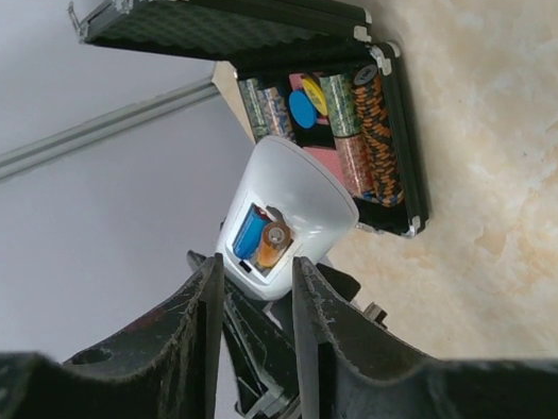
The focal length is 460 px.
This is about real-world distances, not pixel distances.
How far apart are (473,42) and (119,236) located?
583 mm

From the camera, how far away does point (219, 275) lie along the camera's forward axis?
4.95 inches

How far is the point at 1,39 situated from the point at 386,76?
43.7 centimetres

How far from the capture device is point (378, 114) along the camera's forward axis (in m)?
0.46

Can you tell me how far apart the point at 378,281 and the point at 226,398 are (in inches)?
11.34

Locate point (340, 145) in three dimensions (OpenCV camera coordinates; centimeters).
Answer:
(6.9, -7.2, 51.6)

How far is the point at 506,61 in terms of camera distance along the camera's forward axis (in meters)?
0.36

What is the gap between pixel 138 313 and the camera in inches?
27.80

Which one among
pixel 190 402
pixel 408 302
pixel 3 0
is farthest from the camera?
pixel 408 302

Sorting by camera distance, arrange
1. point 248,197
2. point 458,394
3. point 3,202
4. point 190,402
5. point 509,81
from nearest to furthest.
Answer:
point 458,394
point 190,402
point 248,197
point 509,81
point 3,202

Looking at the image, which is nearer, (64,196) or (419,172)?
(419,172)

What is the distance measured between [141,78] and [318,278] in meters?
0.70

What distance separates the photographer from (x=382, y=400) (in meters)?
0.05

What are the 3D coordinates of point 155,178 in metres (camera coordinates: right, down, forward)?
(-0.214, -0.055, 0.792)

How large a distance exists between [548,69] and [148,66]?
1.870 ft

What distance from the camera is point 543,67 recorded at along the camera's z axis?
0.34 meters

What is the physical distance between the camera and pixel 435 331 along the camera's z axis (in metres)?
0.61

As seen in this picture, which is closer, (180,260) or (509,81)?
(509,81)

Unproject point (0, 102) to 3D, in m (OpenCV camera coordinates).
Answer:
(-0.377, -0.145, 0.607)

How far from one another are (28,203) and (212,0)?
54.2 cm

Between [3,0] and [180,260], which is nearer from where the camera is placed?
[3,0]

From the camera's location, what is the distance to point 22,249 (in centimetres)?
69.3

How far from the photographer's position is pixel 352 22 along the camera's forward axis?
0.40 meters
